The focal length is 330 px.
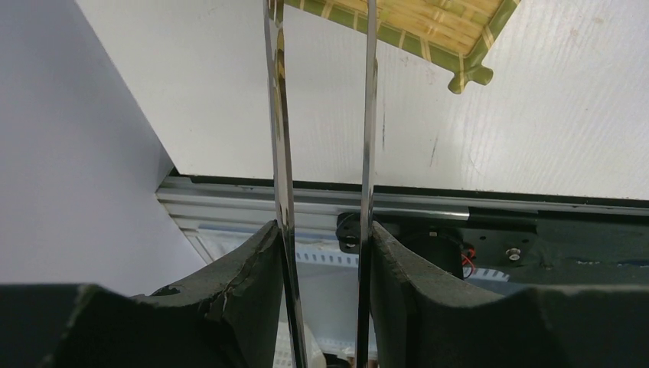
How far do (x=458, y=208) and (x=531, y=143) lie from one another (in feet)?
0.32

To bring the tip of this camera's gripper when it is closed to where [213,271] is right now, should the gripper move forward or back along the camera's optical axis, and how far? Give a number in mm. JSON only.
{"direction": "back", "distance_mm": 62}

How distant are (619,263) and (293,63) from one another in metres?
0.38

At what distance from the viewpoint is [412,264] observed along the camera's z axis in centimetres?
9.2

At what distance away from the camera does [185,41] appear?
22.9cm

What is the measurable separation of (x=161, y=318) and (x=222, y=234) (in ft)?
1.32

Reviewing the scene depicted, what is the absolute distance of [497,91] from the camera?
22.0 cm

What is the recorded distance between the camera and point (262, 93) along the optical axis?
252 mm

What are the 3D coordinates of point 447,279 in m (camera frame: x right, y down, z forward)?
(0.030, 0.023, 0.082)

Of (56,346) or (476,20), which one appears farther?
(476,20)

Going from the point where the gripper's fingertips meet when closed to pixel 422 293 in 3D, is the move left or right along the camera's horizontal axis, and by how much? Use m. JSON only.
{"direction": "right", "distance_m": 0.021}

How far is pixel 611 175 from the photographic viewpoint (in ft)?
0.84

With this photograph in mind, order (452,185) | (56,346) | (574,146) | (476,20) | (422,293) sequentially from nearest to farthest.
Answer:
(56,346) < (422,293) < (476,20) < (574,146) < (452,185)

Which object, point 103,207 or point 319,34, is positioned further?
point 103,207

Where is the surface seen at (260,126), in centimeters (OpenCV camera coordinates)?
(-5.7, -5.1, 27.7)

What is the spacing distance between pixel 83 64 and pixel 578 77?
36.6cm

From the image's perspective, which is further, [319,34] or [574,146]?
[574,146]

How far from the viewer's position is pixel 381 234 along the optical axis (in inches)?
4.70

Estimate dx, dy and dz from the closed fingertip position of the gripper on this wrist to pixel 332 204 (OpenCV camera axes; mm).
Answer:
(6, -1, 189)

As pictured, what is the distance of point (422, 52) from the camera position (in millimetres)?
188

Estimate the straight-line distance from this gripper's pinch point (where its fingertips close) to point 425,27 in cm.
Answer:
12.5

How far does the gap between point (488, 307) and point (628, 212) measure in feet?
1.18

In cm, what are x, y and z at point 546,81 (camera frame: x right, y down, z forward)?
(13.9, -6.8, 21.0)

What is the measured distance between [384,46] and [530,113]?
0.11 metres

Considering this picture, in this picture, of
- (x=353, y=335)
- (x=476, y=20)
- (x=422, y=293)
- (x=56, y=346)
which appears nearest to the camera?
(x=56, y=346)

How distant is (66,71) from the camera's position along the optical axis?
263 millimetres

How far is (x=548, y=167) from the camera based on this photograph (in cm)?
26.1
